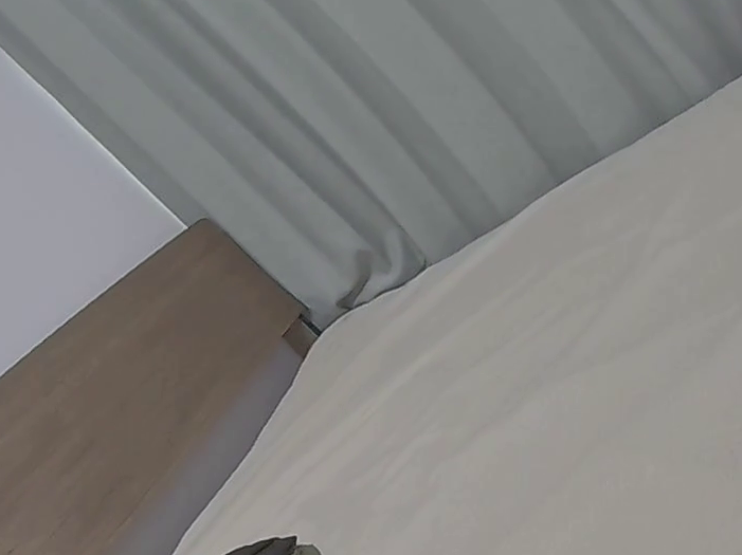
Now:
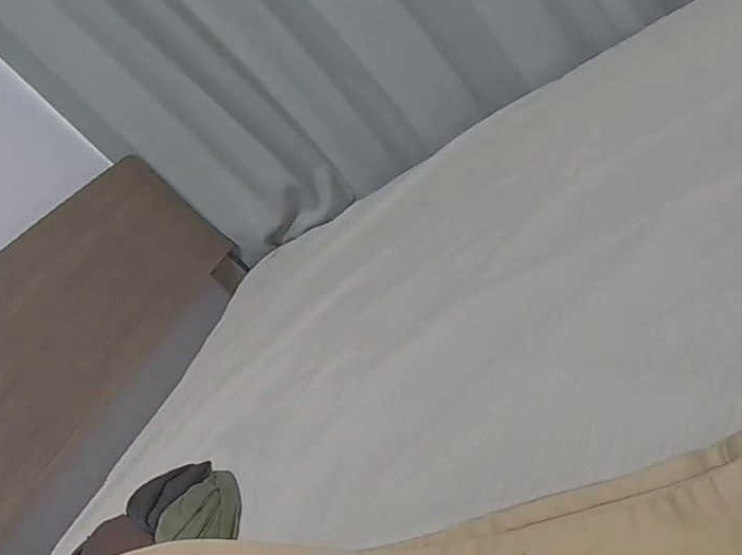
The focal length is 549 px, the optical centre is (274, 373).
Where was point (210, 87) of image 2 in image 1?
[283, 153]
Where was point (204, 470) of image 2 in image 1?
[290, 545]
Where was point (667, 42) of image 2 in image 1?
[739, 109]
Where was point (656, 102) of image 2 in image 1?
[735, 175]
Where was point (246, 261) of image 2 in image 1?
[317, 324]
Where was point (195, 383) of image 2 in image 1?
[270, 448]
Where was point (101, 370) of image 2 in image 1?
[175, 432]
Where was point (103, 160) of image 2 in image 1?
[177, 223]
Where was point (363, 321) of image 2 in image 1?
[448, 398]
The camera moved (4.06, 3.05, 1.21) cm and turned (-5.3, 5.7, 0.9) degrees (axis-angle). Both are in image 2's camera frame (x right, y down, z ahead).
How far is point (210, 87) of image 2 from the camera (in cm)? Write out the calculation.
Same point in image 1: (283, 153)
Lens distortion: too large to triangulate
Estimated depth ~ 122.6 cm
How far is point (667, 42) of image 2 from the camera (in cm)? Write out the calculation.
Same point in image 1: (739, 109)
Lens distortion: too large to triangulate
Estimated depth ~ 65.2 cm
